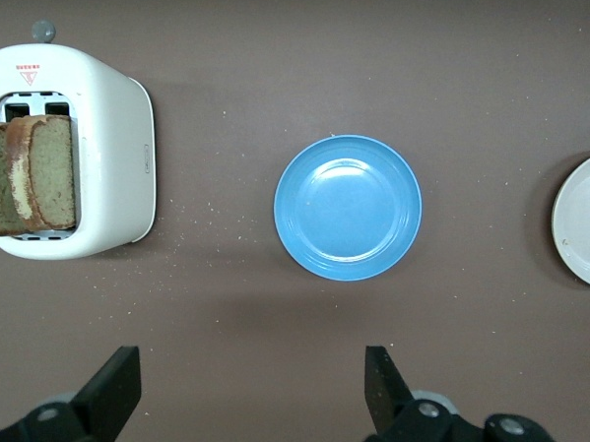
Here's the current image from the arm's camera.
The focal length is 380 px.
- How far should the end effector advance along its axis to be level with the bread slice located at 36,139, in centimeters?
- 16.8 cm
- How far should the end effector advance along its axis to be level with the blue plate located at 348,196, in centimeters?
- 37.3 cm
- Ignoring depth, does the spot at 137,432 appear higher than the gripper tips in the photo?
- no
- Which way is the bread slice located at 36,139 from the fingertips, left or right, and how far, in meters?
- 0.196 m left
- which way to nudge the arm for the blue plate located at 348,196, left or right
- right
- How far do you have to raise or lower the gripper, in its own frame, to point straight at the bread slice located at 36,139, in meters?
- 0.108 m up
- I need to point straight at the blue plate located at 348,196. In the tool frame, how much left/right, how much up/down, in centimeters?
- 10.7 cm right and 4.9 cm up
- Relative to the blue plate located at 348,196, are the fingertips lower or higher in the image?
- lower
